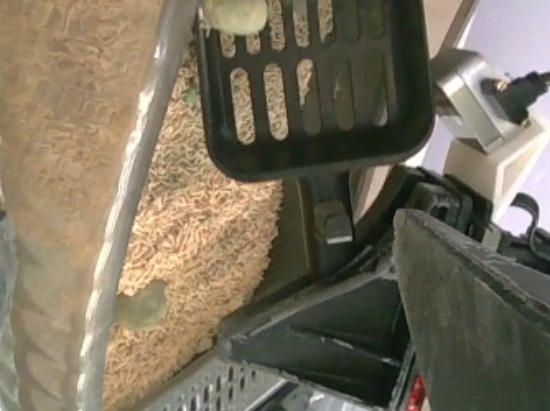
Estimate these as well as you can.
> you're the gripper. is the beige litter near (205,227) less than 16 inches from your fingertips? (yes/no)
Yes
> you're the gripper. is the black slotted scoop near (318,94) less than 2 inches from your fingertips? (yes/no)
No
